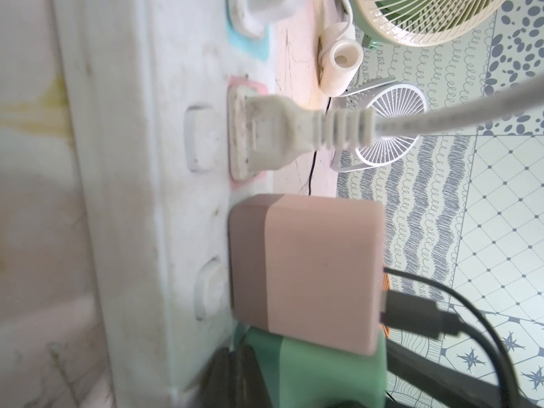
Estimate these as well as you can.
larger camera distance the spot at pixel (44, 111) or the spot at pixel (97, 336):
spot at pixel (97, 336)
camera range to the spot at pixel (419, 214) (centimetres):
70.7
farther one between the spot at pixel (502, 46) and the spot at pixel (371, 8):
spot at pixel (502, 46)
